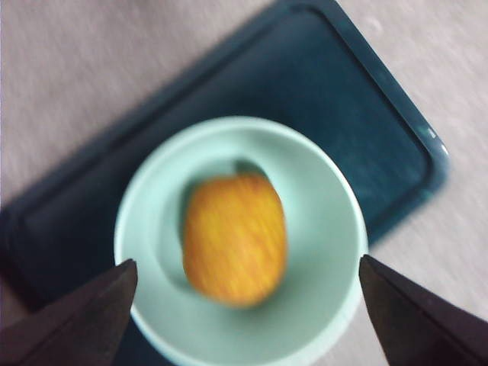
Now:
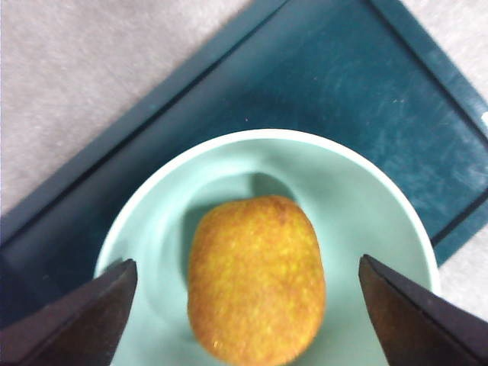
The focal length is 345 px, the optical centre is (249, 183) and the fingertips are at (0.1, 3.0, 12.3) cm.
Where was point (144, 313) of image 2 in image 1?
[148, 262]
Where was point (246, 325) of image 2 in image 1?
[227, 268]
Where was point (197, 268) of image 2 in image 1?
[191, 225]
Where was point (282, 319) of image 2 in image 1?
[255, 265]
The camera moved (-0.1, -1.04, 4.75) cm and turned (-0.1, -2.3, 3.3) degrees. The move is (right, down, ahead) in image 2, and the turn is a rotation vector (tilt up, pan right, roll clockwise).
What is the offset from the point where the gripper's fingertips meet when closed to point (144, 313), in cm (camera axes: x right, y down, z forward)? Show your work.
Match in image 1: (148, 262)
Lens distortion: small
Corrected for the turn = (148, 262) rotated by (0.1, 2.3, -3.3) degrees = (168, 266)
Parallax in y = 266 - 313 = -47 px
Pixels from centre = 266 - 183 = 83 px
Depth = (focal length * move down - pixels from centre * move ahead) / parallax = (345 * (-1.04) - 83 * 4.75) / (-47) = (-358.8 - 394.25) / (-47) = -753.05 / (-47) = 16.0 cm
Right of the camera = (x - centre x) * depth / focal length = (144 - 249) * 16.0 / 345 = -4.9 cm
Down from the camera = (y - centre y) * depth / focal length = (313 - 183) * 16.0 / 345 = 6.0 cm
From the fingertips = (right, down, depth) - fingertips = (-4.9, 6.0, 16.0) - (0.1, 3.0, 12.3) = (-5.0, 3.0, 3.7) cm
Between the fingers? no
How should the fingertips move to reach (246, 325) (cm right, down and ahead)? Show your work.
Match in image 1: (227, 268)
Lens distortion: small
Corrected for the turn = (227, 268) rotated by (0.1, 2.3, -3.3) degrees = (246, 268)
Parallax in y = 268 - 325 = -57 px
Pixels from centre = 268 - 183 = 85 px
Depth = (focal length * move down - pixels from centre * move ahead) / parallax = (345 * (-1.04) - 85 * 4.75) / (-57) = (-358.8 - 403.75) / (-57) = -762.55 / (-57) = 13.4 cm
Right of the camera = (x - centre x) * depth / focal length = (246 - 249) * 13.4 / 345 = -0.1 cm
Down from the camera = (y - centre y) * depth / focal length = (325 - 183) * 13.4 / 345 = 5.5 cm
From the fingertips = (right, down, depth) - fingertips = (-0.1, 5.5, 13.4) - (0.1, 3.0, 12.3) = (-0.2, 2.5, 1.1) cm
Between the fingers? no
